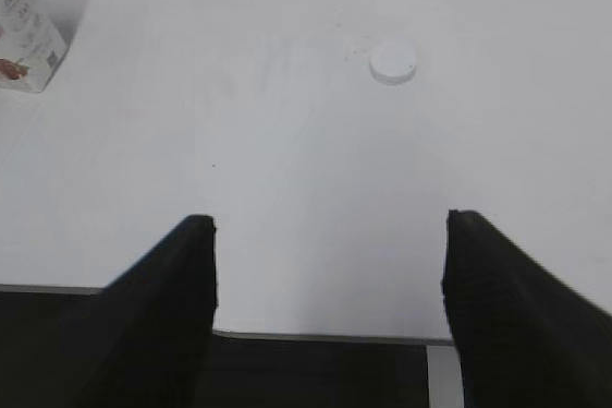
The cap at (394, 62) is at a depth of 45.1 cm.
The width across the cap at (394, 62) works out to 4.0 cm.
